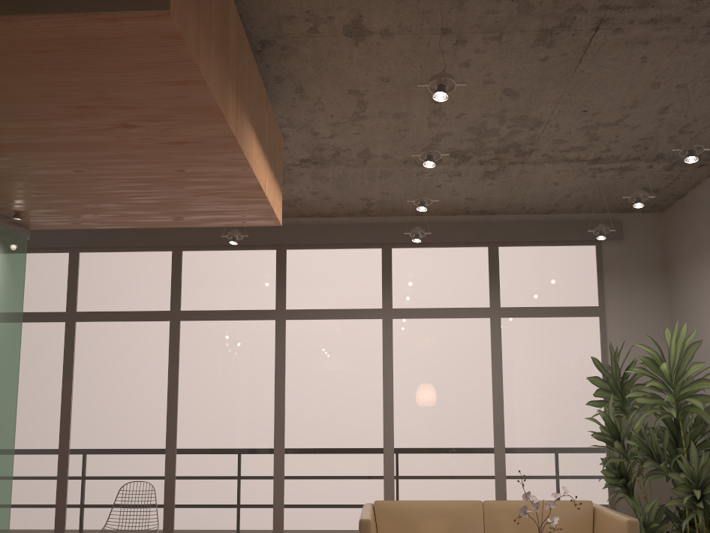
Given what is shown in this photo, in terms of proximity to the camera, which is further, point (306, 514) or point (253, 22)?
point (306, 514)

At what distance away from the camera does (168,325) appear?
636 cm

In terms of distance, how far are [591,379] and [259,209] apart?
332cm

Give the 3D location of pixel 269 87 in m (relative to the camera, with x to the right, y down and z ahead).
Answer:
(-0.51, -1.06, 4.11)

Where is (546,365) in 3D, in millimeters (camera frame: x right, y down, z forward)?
(1782, 925, 6100)

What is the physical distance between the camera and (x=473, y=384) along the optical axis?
609 centimetres

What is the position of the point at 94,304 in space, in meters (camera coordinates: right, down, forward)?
(-2.53, 0.37, 6.44)

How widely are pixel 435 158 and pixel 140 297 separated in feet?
11.8

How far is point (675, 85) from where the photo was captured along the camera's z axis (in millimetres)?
4087

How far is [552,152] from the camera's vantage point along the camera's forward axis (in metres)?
5.04

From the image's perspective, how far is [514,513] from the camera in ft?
15.2

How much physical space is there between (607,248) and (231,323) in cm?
366

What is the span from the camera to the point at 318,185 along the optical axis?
5.70m

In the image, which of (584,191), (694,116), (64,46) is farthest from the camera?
(584,191)

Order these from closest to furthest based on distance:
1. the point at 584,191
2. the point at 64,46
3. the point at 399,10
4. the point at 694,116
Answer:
1. the point at 64,46
2. the point at 399,10
3. the point at 694,116
4. the point at 584,191

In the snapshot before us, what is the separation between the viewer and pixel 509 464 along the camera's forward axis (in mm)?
5901

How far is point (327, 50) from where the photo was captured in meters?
3.73

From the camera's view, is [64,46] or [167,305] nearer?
[64,46]

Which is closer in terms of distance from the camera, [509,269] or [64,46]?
[64,46]

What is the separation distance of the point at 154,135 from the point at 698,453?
421 cm

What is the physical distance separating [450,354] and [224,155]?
365 cm

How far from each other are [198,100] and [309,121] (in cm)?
198

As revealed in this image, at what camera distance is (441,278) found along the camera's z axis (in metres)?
6.34
